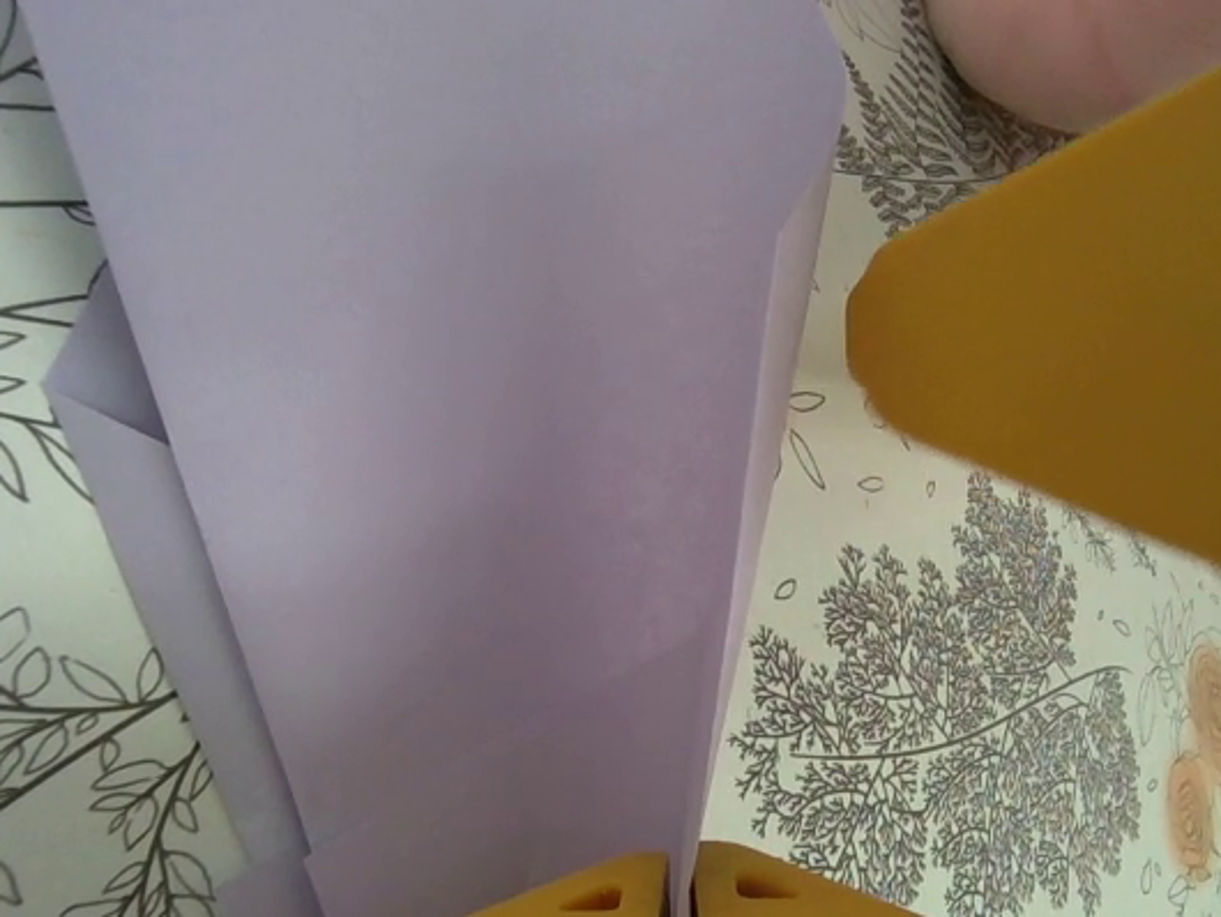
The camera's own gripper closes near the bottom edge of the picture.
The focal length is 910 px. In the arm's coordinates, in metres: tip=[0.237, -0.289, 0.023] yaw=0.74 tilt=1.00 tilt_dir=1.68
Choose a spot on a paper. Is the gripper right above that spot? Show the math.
Paper: at (466, 464)
Going straight down, the gripper lands at: (588, 886)
Error right in the image ~ -0.017 m
Error up in the image ~ 0.049 m
Image right, in the arm's axes = (cos(yaw), sin(yaw)) = (cos(0.74), sin(0.74)) = (0.738, 0.674)
Image up, in the arm's axes = (-sin(yaw), cos(yaw)) = (-0.674, 0.738)
Move = error right * image right + error up * image up = -0.017 * (0.738, 0.674) + 0.049 * (-0.674, 0.738) = (-0.046, 0.025) m
Target = tip + move = (0.237, -0.289) + (-0.046, 0.025) = (0.191, -0.264) m
Length of the move = sqrt((-0.046)**2 + 0.025**2) = 0.052 m
Lined up (within 0.02 m)? 0.052 >= 0.02, so no
